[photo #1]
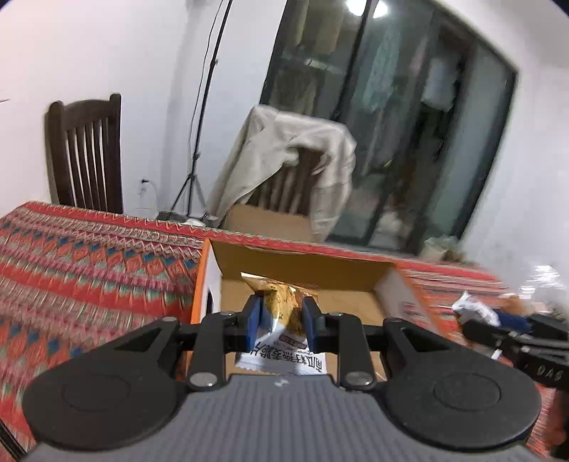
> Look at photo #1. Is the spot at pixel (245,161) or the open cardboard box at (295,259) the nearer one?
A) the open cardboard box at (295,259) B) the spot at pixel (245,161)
A)
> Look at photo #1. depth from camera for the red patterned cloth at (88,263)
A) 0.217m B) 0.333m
B)
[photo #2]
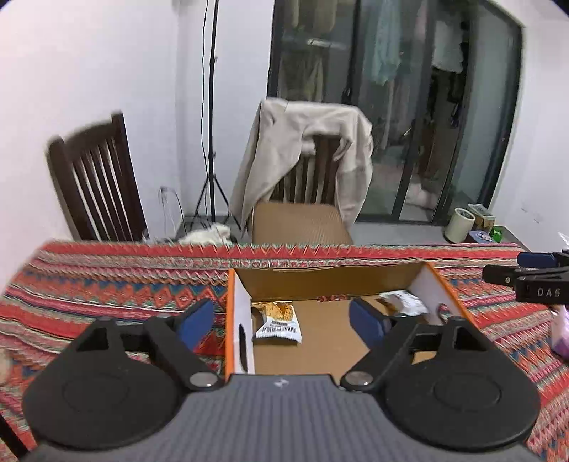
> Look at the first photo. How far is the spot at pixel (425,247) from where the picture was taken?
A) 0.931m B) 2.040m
B)
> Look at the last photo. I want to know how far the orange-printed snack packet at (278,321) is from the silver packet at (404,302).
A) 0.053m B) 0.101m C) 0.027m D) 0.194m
D)
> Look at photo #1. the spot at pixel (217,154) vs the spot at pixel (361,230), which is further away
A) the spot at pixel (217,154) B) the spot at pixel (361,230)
B)
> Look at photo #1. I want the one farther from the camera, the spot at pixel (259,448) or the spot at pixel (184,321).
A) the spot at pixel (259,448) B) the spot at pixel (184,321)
B)
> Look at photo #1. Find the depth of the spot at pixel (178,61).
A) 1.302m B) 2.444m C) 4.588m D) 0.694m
A)
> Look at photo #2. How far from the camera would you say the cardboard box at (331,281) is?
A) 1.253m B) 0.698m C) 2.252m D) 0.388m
D)
